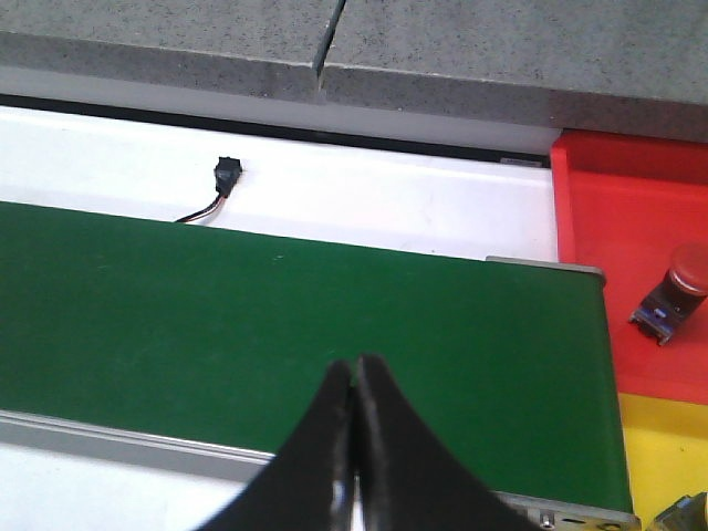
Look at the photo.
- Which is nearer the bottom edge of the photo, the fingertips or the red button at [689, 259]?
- the fingertips
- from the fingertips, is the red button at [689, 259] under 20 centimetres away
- no
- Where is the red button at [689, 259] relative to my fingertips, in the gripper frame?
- 21.7 centimetres right, 5.9 centimetres down, 23.9 centimetres forward
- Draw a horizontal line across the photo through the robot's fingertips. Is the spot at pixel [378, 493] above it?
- no
